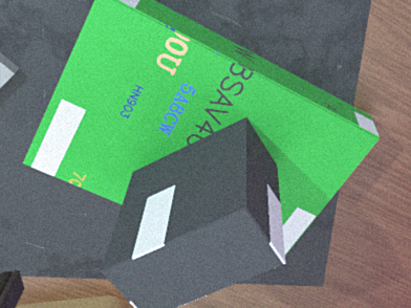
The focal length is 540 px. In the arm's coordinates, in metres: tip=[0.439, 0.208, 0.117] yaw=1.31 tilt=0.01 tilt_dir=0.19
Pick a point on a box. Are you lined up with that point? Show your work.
Box: pixel (197, 221)
Where the gripper would land: (250, 1)
Gap right in the picture ≈ -0.025 m
Gap up in the picture ≈ -0.070 m
Picture right, in the arm's axes = (cos(yaw), sin(yaw)) = (cos(1.31), sin(1.31)) = (0.258, 0.966)
Picture up, in the arm's axes = (-sin(yaw), cos(yaw)) = (-0.966, 0.258)
Move = gap right × picture right + gap up × picture up = -0.025 × (0.258, 0.966) + (-0.070) × (-0.966, 0.258) = (0.061, -0.042) m
Goal = tip + move = (0.439, 0.208) + (0.061, -0.042) = (0.500, 0.166) m
Distance to move = √(0.061² + (-0.042)²) = 0.074 m
Lined up (within 0.02 m)? 0.074 ≥ 0.02, so no
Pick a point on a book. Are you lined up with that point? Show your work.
Book: pixel (184, 95)
Where the gripper would land: (250, 1)
Gap right in the picture ≈ -0.037 m
Gap up in the picture ≈ -0.045 m
Picture right, in the arm's axes = (cos(yaw), sin(yaw)) = (cos(1.31), sin(1.31)) = (0.258, 0.966)
Picture up, in the arm's axes = (-sin(yaw), cos(yaw)) = (-0.966, 0.258)
Move = gap right × picture right + gap up × picture up = -0.037 × (0.258, 0.966) + (-0.045) × (-0.966, 0.258) = (0.034, -0.047) m
Goal = tip + move = (0.439, 0.208) + (0.034, -0.047) = (0.473, 0.161) m
Distance to move = √(0.034² + (-0.047)²) = 0.058 m
Lined up (within 0.02 m)? 0.058 ≥ 0.02, so no
